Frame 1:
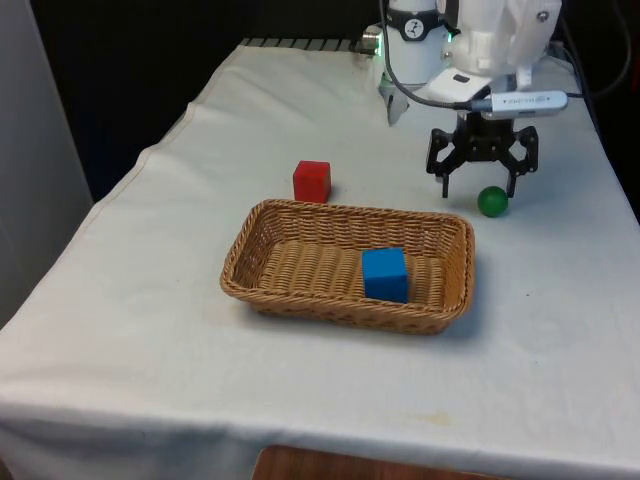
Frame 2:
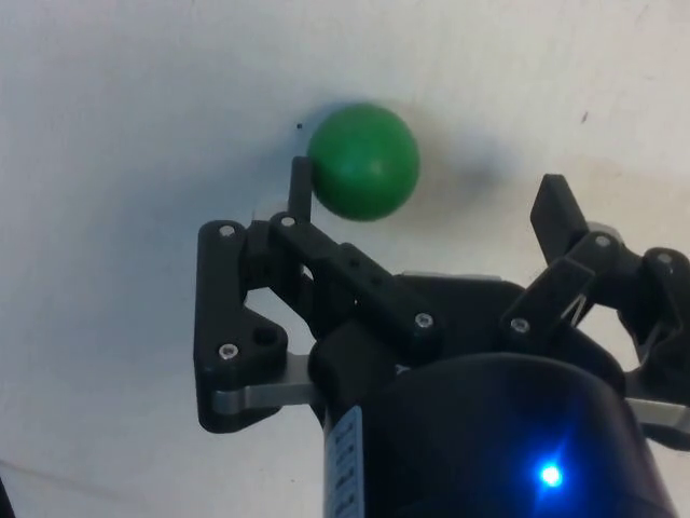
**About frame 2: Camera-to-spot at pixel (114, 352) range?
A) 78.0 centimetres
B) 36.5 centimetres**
B

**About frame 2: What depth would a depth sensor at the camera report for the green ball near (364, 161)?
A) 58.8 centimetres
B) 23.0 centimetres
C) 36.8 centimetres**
B

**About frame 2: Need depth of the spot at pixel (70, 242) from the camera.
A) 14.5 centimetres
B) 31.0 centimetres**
B

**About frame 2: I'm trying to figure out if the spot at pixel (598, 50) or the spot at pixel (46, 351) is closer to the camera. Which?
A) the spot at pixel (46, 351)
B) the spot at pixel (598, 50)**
B

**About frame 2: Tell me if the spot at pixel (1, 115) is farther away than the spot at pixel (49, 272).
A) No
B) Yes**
A

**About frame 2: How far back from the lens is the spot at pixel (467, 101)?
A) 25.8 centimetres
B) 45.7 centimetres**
A

